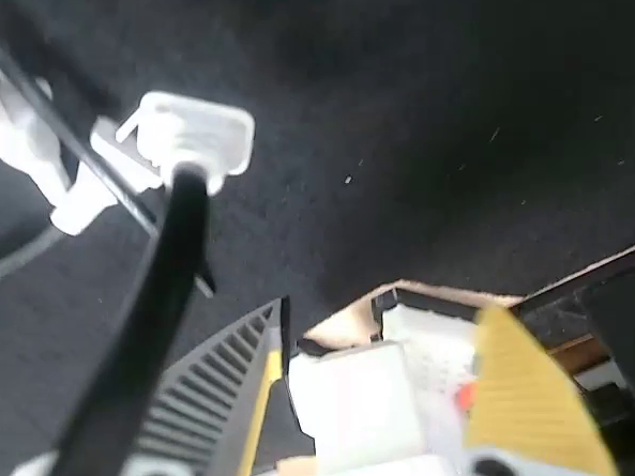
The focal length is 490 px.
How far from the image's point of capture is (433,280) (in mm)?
214

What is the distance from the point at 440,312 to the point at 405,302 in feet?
0.058

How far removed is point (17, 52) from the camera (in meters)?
0.134

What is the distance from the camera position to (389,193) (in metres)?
0.179

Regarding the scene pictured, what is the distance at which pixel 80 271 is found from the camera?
19.1cm

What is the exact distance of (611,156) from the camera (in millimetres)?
178

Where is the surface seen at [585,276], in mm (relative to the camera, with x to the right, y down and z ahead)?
(120, 17, 220)

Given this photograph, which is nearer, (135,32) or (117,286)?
(135,32)

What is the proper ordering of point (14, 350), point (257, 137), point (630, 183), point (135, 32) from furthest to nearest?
point (14, 350), point (630, 183), point (257, 137), point (135, 32)

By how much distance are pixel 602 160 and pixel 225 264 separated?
0.147 m

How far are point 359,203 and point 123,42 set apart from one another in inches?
3.67

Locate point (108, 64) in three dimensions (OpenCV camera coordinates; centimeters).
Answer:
(-6.0, -5.0, 13.9)

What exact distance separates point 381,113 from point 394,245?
0.060m

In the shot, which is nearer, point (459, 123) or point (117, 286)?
point (459, 123)

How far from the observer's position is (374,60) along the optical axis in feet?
0.478

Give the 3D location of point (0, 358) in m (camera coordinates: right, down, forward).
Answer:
(-0.146, 0.056, 0.223)

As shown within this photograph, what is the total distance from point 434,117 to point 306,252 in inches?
2.83

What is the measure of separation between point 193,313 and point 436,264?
0.108 m

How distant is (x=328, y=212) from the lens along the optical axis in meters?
0.183

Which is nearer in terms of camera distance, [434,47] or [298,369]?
[434,47]

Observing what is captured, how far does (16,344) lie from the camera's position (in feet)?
0.712

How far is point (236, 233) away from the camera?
7.31 inches

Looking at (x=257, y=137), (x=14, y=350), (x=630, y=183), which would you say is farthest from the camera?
(x=14, y=350)
